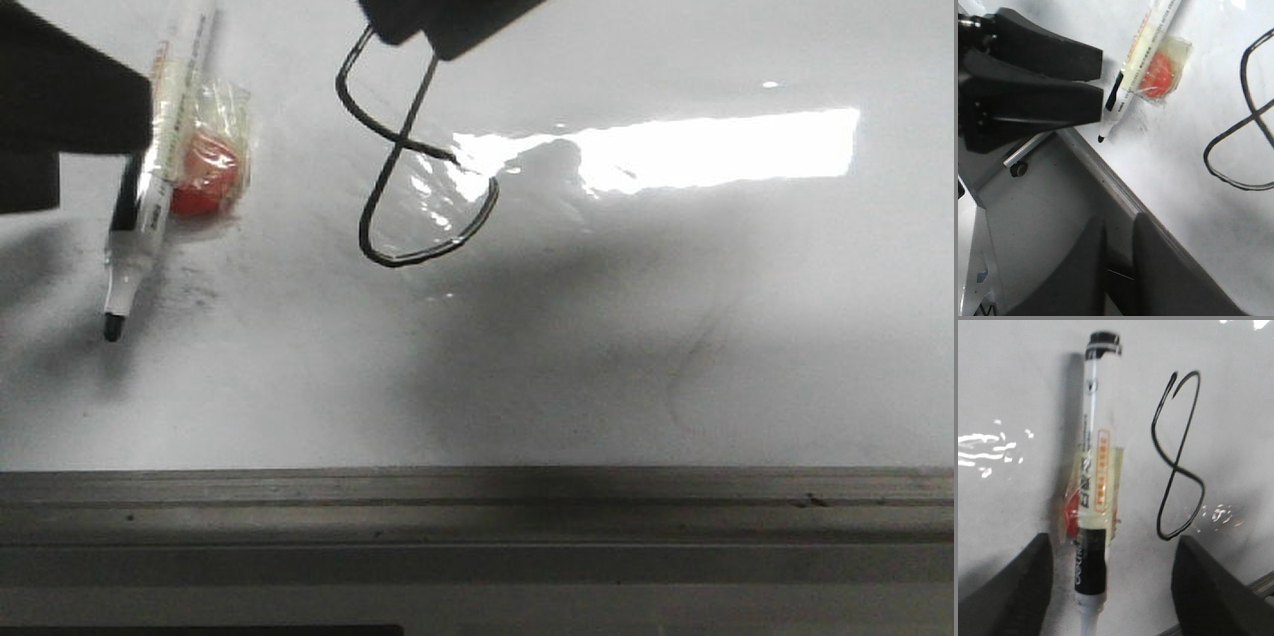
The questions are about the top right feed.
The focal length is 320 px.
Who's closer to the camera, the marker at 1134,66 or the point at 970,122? The point at 970,122.
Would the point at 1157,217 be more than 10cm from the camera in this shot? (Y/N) Y.
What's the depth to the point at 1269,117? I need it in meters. 0.17m.
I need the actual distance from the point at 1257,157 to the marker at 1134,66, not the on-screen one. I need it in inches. 4in.
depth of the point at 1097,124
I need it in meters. 0.28m.
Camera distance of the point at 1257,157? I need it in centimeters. 18cm.
